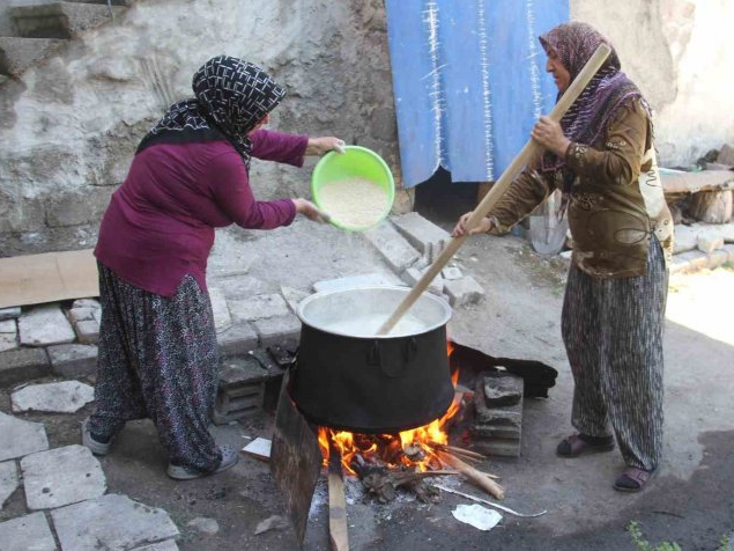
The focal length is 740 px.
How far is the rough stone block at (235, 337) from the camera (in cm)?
431.2
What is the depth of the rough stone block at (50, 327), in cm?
419.1
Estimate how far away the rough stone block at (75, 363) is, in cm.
403.1
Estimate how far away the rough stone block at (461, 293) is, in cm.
545.7
